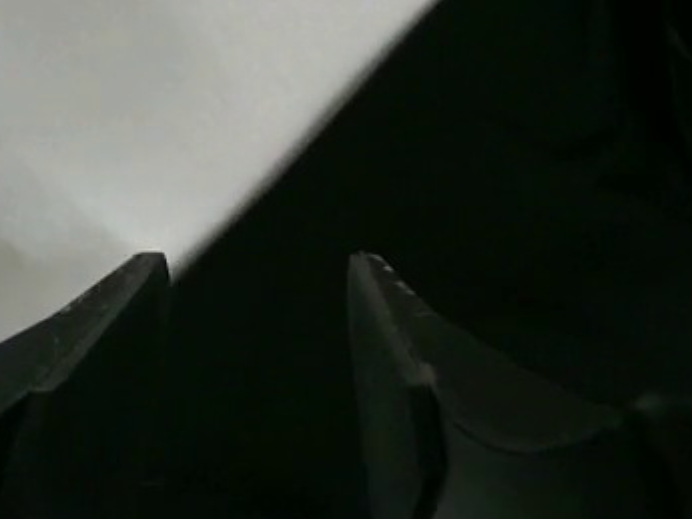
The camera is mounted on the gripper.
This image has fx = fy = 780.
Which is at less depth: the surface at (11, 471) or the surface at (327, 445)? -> Going with the surface at (11, 471).
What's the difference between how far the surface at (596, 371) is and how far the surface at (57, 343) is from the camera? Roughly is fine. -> It's 21 centimetres farther away.
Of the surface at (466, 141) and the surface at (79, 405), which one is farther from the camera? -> The surface at (466, 141), I'd say.
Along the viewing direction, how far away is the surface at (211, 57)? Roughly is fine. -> 22 centimetres.
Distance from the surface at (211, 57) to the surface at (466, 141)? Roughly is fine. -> It's about 10 centimetres.
